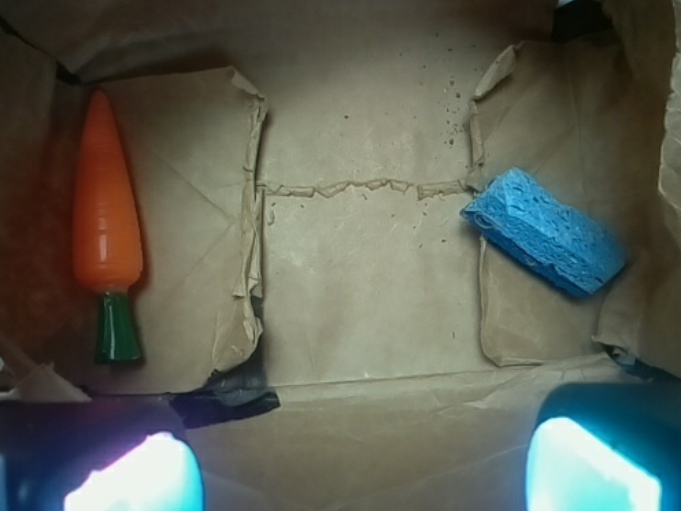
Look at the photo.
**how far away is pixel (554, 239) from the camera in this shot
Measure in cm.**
18.3

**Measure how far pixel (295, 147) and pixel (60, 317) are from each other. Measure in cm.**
13.3

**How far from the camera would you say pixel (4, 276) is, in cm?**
18.0

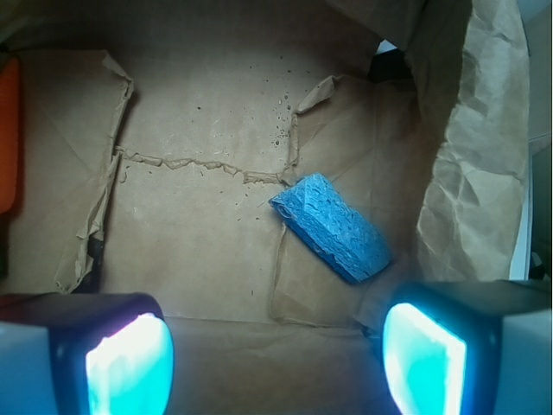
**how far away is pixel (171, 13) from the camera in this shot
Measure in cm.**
15.3

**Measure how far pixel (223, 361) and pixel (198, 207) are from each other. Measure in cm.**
8.8

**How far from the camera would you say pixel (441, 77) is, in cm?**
9.3

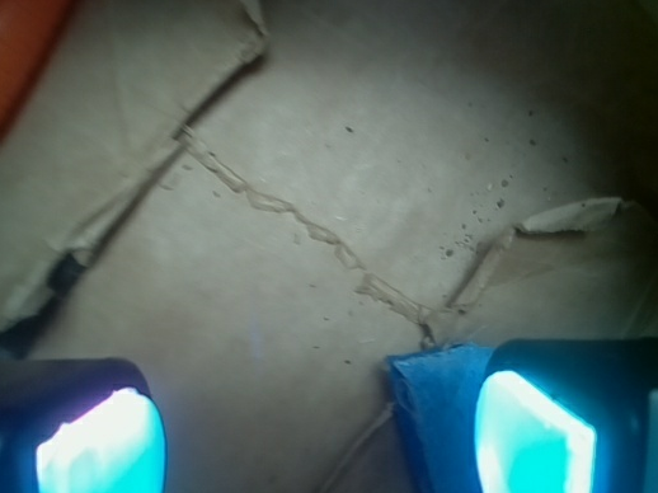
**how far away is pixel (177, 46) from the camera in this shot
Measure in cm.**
13.2

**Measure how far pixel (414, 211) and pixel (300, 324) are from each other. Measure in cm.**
5.2

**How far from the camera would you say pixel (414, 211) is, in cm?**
13.8

